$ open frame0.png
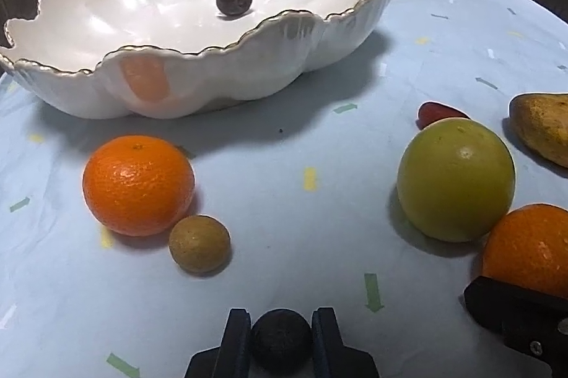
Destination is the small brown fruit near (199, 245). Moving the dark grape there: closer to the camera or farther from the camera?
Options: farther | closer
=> closer
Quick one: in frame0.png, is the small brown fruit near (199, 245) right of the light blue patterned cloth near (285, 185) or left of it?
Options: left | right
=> left
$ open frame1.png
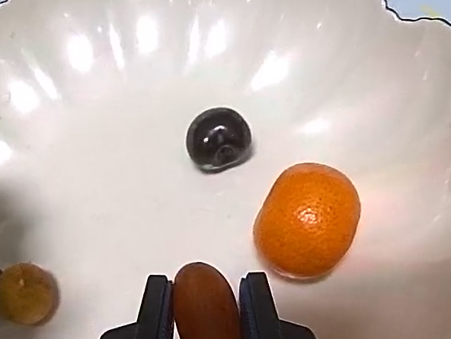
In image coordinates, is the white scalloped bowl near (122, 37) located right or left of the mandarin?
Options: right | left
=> left
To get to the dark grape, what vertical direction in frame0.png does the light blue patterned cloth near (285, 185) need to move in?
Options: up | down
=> up
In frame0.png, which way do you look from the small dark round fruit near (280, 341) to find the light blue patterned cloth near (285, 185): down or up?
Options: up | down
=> up
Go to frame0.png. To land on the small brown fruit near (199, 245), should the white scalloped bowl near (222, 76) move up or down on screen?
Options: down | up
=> down
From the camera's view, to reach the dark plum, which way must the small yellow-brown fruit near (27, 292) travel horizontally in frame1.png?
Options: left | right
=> right
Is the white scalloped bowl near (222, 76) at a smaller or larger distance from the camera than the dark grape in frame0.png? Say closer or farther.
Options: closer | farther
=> closer
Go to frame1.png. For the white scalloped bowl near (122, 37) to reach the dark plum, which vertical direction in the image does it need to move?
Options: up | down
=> down
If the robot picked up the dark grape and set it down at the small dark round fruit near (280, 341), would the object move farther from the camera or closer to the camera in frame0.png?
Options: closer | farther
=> closer
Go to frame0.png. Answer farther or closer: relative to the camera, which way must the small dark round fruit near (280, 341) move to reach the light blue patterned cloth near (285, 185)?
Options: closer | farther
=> farther
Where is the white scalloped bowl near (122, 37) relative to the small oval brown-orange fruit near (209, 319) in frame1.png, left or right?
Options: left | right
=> left
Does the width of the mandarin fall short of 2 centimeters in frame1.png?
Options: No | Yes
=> No
